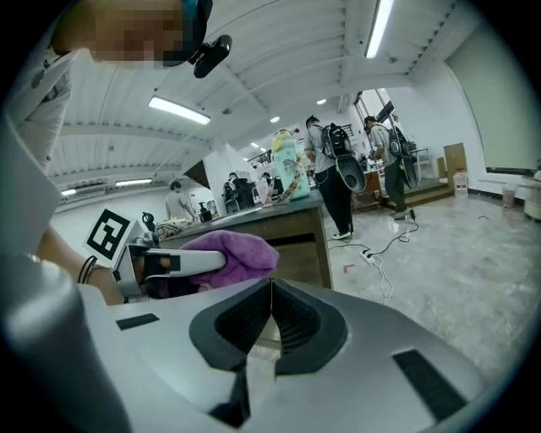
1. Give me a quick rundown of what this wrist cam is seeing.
It's a fisheye view of a bright indoor workspace with a white ceiling, strip lights and a shiny grey floor. A counter stands in the middle with a second device and some fabric in front of it, and several people are further back, some wearing backpacks. Cables run across the floor on the right.
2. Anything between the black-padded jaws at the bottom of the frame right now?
No, nothing
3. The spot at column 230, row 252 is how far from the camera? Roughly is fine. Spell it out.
One hundred seventy-seven millimetres.
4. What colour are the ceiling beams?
White
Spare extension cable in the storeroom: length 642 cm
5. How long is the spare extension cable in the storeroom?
642 cm
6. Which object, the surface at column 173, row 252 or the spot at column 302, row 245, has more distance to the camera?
The spot at column 302, row 245.
